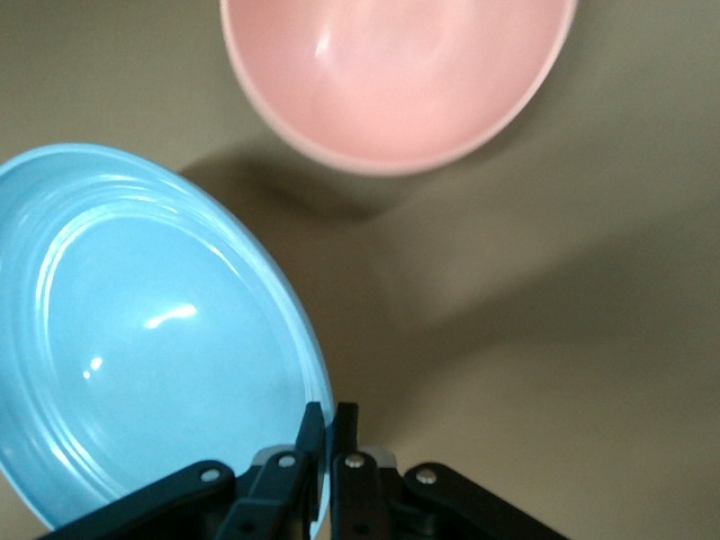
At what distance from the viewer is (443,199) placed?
0.225 m

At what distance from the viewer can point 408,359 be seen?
0.245 m

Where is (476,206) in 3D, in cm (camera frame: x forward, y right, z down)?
(22.4, 5.8, -3.4)

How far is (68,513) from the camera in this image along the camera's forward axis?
0.170m

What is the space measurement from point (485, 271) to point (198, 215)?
147 millimetres

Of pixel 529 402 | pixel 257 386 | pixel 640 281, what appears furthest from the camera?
pixel 529 402

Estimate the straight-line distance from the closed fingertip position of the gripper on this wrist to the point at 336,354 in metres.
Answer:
0.088

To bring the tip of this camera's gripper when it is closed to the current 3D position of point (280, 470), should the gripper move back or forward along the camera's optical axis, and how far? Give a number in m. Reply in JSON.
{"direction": "back", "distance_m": 0.050}

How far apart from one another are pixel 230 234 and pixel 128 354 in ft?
0.217

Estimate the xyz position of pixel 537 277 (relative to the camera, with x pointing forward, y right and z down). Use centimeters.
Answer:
(22.6, 9.0, 0.3)

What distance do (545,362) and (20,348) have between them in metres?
0.239

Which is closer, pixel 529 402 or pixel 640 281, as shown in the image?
pixel 640 281

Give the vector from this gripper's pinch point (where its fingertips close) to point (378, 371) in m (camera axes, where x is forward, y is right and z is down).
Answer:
(0.086, 0.020, -0.002)

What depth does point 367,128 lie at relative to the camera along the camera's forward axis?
202 mm

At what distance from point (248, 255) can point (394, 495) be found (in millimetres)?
84

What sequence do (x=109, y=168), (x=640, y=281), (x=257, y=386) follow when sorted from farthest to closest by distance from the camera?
(x=640, y=281), (x=257, y=386), (x=109, y=168)

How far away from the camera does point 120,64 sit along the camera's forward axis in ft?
0.779

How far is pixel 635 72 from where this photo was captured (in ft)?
0.659

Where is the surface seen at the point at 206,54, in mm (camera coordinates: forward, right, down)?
(228, -83, -115)

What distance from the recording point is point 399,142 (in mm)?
198

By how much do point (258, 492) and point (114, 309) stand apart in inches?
3.78

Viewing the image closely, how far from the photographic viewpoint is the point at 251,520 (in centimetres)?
8.9

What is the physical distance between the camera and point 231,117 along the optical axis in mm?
232

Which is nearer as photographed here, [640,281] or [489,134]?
[489,134]

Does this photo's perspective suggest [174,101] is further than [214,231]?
Yes

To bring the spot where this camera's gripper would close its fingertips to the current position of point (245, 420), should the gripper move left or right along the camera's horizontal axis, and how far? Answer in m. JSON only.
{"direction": "left", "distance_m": 0.034}

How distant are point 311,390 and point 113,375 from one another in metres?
0.078
